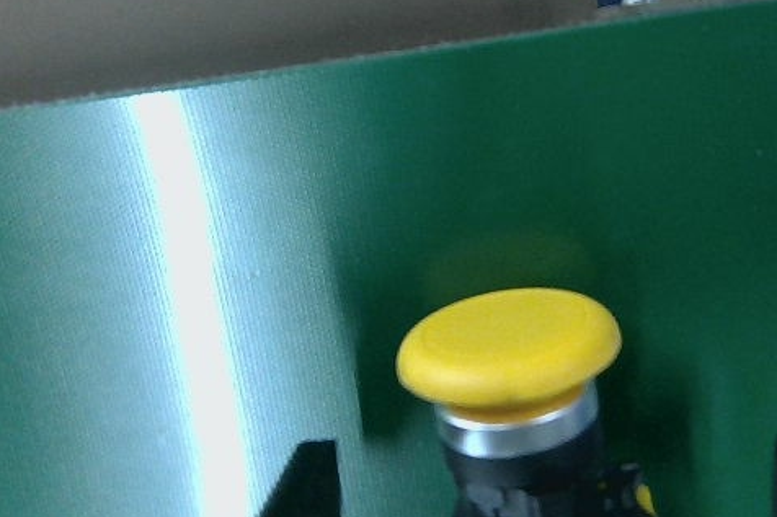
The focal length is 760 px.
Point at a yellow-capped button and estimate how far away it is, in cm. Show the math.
Location: (510, 356)
Edge pixels: (399, 355), (616, 355)
Span in the image = 616 - 399 = 217 px
True span ≈ 4.0 cm
Depth = focal length · true span / span in the image = 760 · 4.0 / 217 = 14.0 cm
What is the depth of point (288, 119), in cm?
15.0
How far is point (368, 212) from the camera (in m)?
0.153
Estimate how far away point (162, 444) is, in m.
0.160
